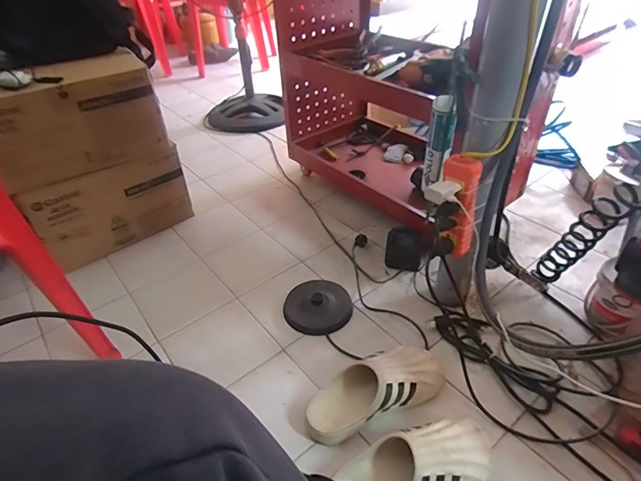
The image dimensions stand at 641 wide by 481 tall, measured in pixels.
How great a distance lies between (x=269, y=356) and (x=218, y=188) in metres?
0.715

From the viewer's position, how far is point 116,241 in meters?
1.087

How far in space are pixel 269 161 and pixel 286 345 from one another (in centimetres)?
82.3

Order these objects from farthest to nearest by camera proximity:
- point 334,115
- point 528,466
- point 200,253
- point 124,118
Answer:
1. point 334,115
2. point 200,253
3. point 124,118
4. point 528,466

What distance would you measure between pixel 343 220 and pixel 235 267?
0.348 metres

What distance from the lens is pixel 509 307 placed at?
0.937 meters

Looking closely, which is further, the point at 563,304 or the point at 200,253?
the point at 200,253

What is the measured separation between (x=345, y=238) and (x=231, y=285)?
0.338m

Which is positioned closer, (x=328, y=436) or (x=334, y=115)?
(x=328, y=436)

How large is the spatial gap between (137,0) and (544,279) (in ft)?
7.287

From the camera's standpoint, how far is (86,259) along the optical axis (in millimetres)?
1043

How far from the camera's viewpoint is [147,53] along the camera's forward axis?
42.70 inches

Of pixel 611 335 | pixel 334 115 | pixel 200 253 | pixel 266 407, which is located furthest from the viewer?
pixel 334 115

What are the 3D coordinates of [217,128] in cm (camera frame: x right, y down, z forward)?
(-44.7, -48.1, 176.2)

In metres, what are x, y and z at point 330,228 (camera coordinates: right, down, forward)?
(0.027, -0.034, 1.176)

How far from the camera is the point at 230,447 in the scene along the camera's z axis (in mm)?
152

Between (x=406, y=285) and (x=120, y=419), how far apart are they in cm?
90.5

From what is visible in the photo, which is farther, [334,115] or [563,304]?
[334,115]

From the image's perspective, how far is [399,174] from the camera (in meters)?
1.338

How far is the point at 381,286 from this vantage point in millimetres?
1000

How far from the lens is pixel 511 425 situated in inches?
28.61

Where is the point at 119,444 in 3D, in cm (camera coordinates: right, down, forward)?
(-6.7, 6.8, 13.5)

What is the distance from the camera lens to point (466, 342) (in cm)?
85.0
